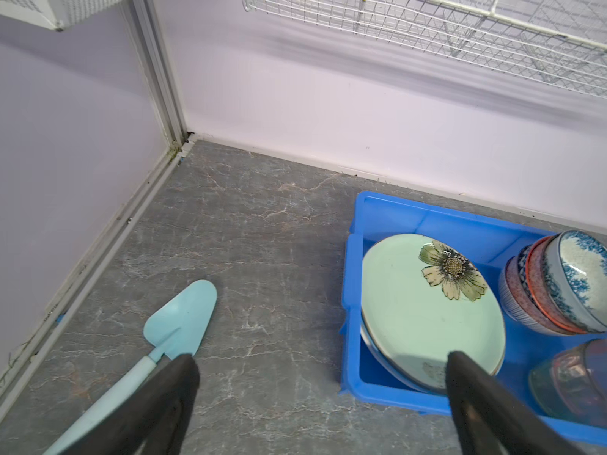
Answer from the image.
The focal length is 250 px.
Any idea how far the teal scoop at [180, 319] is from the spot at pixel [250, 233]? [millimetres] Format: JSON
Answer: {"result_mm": 154}
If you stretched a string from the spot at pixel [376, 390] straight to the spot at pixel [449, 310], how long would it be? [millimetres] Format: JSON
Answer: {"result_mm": 181}
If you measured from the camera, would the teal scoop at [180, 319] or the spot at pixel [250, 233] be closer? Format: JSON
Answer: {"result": "teal scoop at [180, 319]"}
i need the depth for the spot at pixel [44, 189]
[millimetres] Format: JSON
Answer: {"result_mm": 338}
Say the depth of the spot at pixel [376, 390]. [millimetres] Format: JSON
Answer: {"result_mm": 230}
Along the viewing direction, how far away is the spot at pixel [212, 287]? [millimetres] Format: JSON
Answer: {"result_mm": 346}
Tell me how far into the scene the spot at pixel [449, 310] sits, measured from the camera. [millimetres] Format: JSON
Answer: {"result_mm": 346}
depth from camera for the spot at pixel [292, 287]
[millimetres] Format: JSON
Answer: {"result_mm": 384}
